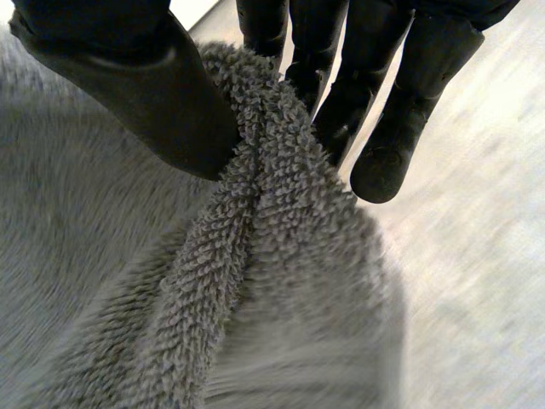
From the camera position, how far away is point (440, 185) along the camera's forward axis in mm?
576

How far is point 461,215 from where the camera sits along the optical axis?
55.3 centimetres

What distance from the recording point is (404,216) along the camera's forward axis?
1.907 feet

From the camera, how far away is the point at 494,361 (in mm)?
485

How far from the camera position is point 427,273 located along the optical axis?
0.544 m

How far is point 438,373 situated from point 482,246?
0.682ft

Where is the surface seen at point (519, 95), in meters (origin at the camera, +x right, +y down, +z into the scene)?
(0.428, -0.182, 0.570)

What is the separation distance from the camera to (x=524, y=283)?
50.0 centimetres

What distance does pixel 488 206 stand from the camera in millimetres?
544

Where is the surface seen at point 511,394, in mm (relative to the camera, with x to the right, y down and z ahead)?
(340, 271, 468)

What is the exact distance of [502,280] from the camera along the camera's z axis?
510mm

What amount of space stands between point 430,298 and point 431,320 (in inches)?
1.33

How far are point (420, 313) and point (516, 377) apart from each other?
0.144 meters

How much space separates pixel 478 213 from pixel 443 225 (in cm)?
5.7

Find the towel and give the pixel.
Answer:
(255, 281)
